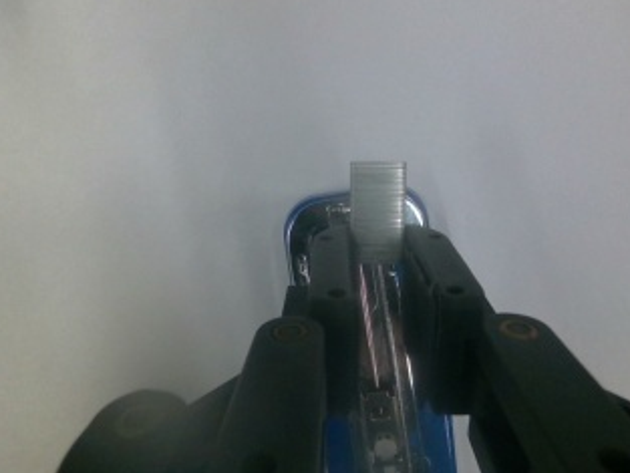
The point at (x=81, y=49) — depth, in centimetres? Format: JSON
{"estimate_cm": 19.7}
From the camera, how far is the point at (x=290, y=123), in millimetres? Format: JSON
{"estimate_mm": 184}
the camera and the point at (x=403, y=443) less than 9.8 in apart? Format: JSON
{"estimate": true}
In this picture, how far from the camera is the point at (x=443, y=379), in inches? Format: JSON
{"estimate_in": 3.0}
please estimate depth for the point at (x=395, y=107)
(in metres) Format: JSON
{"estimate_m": 0.179}
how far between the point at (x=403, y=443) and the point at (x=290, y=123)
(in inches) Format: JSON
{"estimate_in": 5.1}
